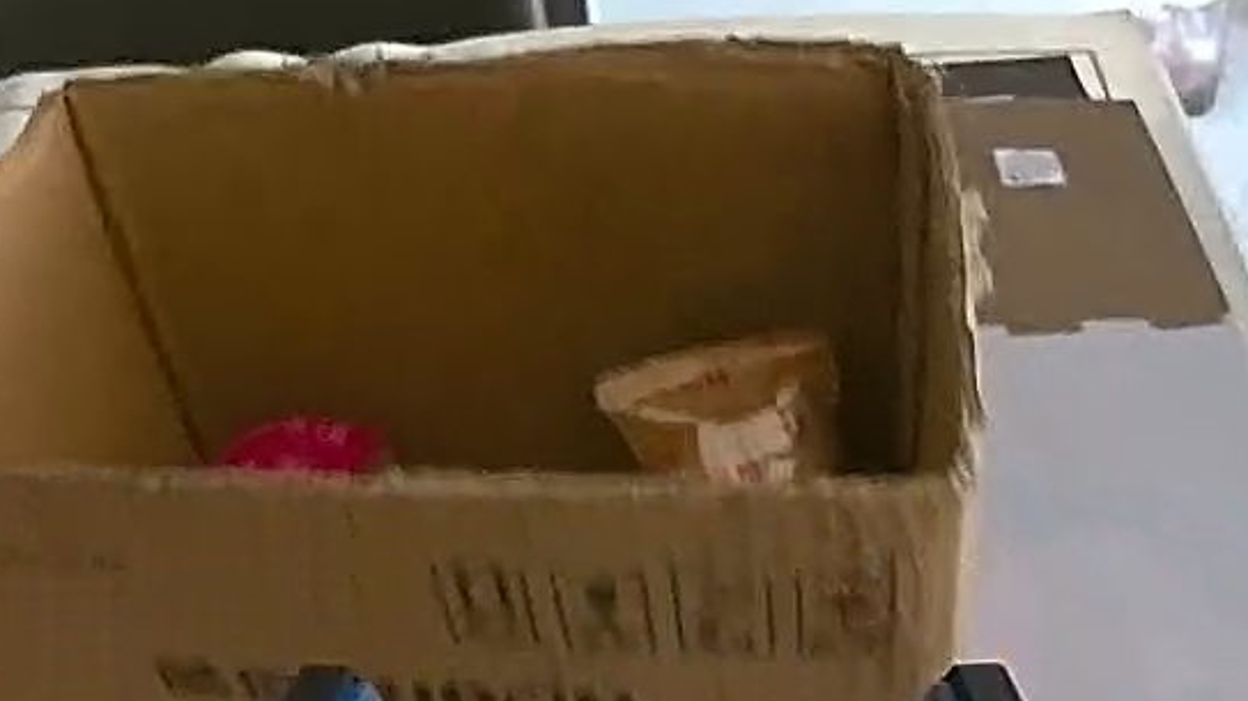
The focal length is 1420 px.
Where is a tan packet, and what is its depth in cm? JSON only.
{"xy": [725, 412], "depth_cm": 37.2}
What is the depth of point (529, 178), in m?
0.365
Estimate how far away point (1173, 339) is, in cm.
47.2
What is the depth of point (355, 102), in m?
0.356
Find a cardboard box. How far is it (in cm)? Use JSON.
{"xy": [449, 555], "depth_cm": 24.2}
